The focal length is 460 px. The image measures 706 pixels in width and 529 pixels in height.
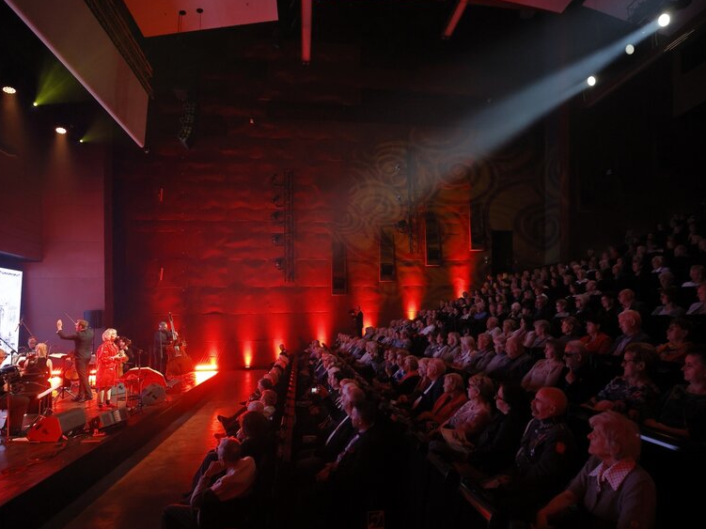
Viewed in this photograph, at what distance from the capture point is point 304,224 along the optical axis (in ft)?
40.7

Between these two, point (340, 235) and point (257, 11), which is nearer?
point (257, 11)

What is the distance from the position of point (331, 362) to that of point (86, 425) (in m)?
2.75

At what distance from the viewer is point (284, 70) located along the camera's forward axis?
40.8ft

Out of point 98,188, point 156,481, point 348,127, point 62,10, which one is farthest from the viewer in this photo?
point 348,127

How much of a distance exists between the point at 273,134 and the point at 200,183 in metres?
2.31

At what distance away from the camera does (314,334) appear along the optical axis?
1220 centimetres

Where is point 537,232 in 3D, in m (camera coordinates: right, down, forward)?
(5.08, -0.87, 12.59)

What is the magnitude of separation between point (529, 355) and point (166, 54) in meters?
10.9

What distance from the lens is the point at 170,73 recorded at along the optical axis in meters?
11.4

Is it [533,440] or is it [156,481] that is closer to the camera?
[533,440]

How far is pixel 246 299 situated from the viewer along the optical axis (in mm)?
12165

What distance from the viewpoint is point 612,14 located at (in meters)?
9.90

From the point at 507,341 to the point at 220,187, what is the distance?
978 cm

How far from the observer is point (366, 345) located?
7.89 metres

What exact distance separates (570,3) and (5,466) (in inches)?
462

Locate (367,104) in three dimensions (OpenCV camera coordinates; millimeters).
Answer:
(393, -4348, 12680)

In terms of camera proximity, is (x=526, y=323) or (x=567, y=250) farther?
(x=567, y=250)

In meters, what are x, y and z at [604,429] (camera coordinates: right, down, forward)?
(0.95, 0.62, 1.69)

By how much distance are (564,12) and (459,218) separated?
18.6ft

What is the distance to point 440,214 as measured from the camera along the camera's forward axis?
41.6 feet

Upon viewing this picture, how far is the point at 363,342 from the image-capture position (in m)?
8.95

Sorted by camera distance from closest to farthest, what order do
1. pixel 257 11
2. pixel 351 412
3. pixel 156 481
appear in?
pixel 351 412 < pixel 156 481 < pixel 257 11
